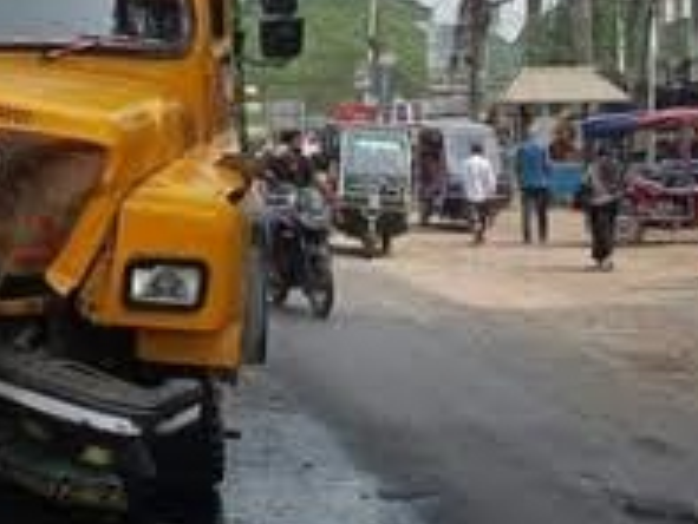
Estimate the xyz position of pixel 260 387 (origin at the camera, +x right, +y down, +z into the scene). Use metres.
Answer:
(-0.58, 0.82, 13.39)

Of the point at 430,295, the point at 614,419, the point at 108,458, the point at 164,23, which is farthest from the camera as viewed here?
the point at 430,295

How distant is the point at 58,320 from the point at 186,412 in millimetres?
670

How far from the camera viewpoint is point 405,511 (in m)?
9.14

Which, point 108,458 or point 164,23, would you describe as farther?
point 164,23

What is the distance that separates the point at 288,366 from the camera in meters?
14.6

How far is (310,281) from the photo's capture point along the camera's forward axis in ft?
60.1

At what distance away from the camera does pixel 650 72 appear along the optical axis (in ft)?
167

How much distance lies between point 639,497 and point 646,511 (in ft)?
1.23

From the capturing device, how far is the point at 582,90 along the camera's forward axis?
1600 inches

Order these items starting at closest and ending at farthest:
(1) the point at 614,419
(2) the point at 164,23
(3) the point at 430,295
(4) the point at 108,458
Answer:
(4) the point at 108,458, (2) the point at 164,23, (1) the point at 614,419, (3) the point at 430,295

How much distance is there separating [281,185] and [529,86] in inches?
890

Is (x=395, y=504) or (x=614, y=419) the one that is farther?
(x=614, y=419)

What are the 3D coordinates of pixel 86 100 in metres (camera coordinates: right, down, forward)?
(-1.00, -0.62, 7.76)

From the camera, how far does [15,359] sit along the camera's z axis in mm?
7438

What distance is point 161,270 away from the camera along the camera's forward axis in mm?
7437

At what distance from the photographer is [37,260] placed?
7.55 m

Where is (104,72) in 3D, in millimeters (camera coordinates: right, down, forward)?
(-1003, -781, 8342)

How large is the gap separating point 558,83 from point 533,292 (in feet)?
62.8

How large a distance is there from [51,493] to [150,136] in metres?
1.42

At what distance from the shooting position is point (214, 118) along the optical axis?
9.24m

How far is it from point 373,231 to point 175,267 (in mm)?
22030
